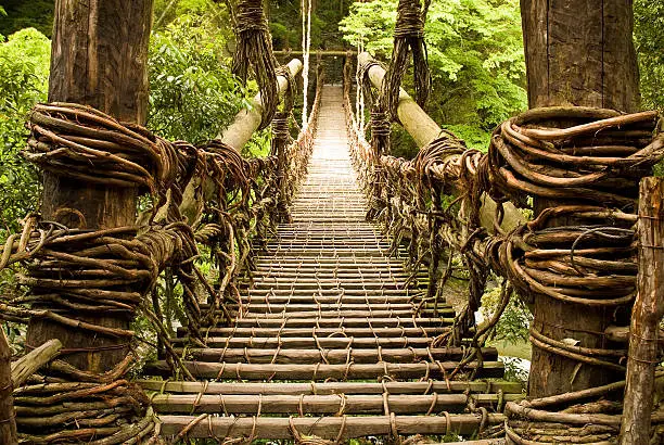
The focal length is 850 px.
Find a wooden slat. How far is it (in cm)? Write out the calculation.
Position in the image: (329, 386)
Edges: (140, 383), (521, 386)
Size in pixels = sqrt((521 - 140)^2 + (386 - 383)^2) = 381 px
Actual size ≈ 198.6 cm
Depth = focal length * actual size / size in pixels = 850 * 198.6 / 381 = 443.1 cm
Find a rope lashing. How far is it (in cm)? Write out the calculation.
Position in the image: (99, 149)
Edges: (28, 127), (175, 172)
Size in pixels = sqrt((175 - 28)^2 + (172 - 127)^2) = 154 px
Actual size ≈ 66.0 cm
Depth = focal length * actual size / size in pixels = 850 * 66.0 / 154 = 364.3 cm
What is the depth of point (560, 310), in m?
3.59
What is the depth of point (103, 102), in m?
3.79
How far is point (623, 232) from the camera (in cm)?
345.0
